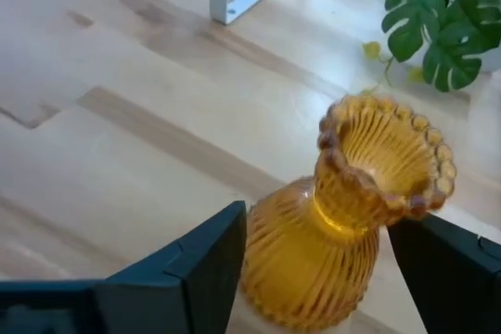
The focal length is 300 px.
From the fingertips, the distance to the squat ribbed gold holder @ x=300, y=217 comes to 1.2 centimeters.
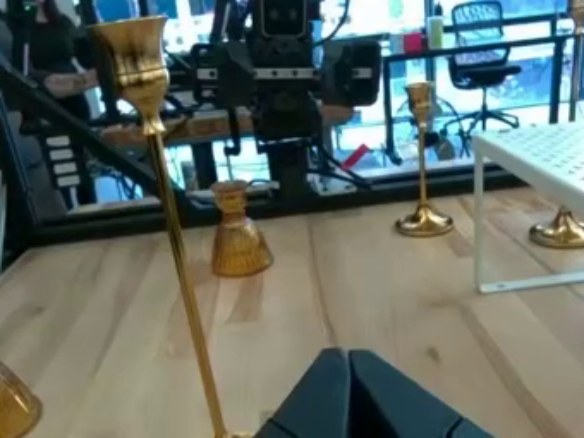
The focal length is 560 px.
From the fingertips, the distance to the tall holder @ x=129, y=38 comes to 17.1 centimeters.
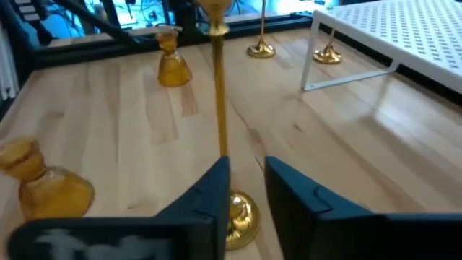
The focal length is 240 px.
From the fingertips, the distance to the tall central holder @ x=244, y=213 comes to 15.9 centimeters.
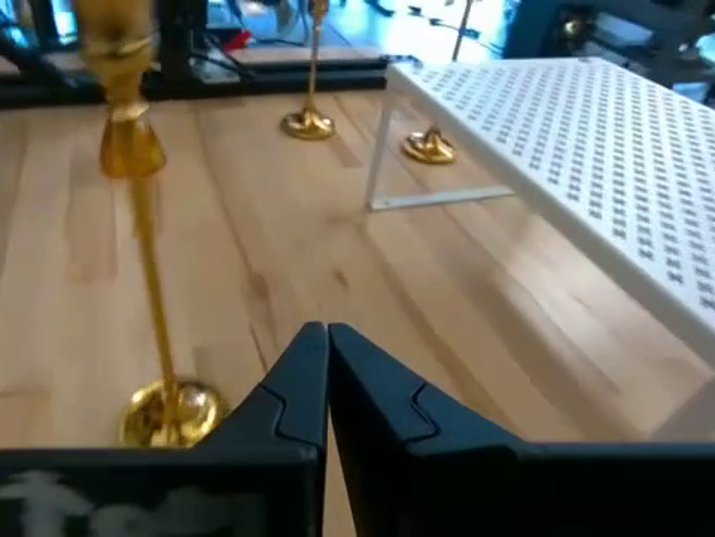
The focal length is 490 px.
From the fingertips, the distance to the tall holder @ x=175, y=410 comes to 19.1 centimeters.
